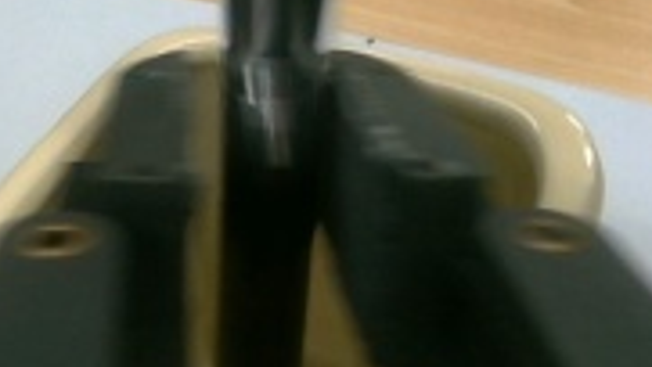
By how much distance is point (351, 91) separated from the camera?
99 mm

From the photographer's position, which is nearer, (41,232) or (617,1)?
(41,232)

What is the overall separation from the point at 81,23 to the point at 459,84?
242mm

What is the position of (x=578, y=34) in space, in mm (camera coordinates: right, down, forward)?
(100, -61, 332)

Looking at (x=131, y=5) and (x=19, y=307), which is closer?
(x=19, y=307)

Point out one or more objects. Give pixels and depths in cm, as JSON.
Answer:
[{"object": "squarish ceramic cup", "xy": [560, 134], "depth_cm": 11.6}, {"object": "slender upright utensil handle", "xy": [275, 73], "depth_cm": 9.6}]

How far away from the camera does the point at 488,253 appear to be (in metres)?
0.077

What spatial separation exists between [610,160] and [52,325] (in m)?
0.227

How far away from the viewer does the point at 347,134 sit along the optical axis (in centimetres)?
9.2

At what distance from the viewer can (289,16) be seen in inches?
3.65

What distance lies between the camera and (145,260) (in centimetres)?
7.9

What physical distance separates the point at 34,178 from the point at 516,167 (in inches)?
2.85

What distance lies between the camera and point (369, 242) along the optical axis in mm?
85

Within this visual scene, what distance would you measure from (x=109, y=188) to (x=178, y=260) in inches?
0.40

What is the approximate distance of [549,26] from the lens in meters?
0.335

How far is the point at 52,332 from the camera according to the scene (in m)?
0.060

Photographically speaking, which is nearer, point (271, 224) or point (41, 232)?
point (41, 232)

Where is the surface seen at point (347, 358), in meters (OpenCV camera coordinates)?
(0.005, 0.044, 0.204)
